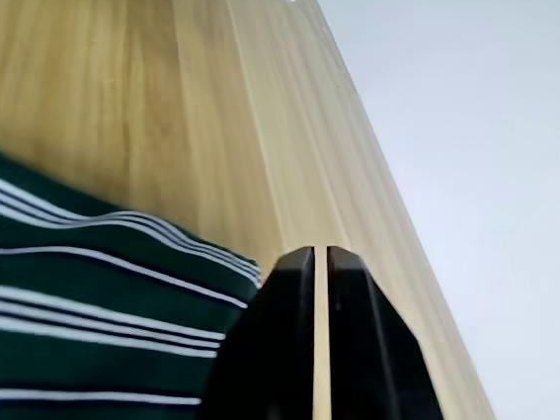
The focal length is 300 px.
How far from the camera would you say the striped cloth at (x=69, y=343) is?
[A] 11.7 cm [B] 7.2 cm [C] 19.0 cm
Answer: [A] 11.7 cm
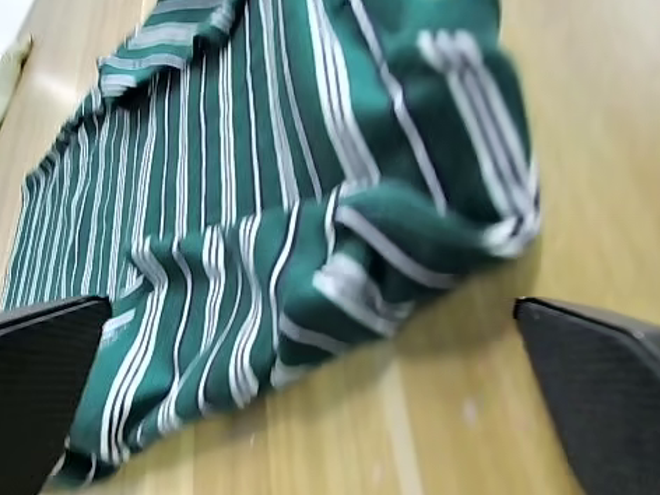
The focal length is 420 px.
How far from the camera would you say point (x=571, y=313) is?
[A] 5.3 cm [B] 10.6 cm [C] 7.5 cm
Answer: [C] 7.5 cm
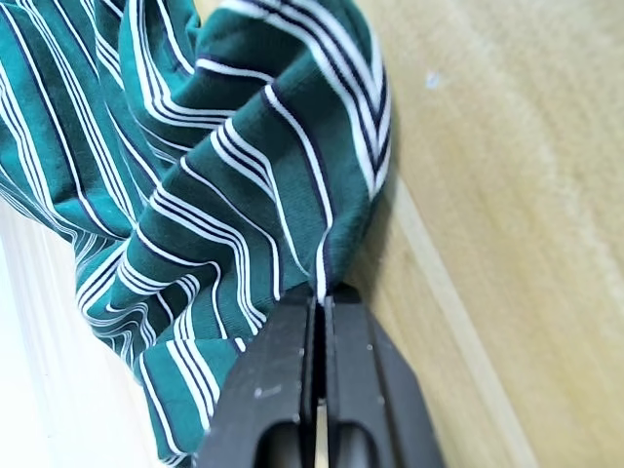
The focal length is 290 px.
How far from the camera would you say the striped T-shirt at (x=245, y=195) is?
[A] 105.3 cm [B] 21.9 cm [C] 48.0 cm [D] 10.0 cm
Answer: [D] 10.0 cm
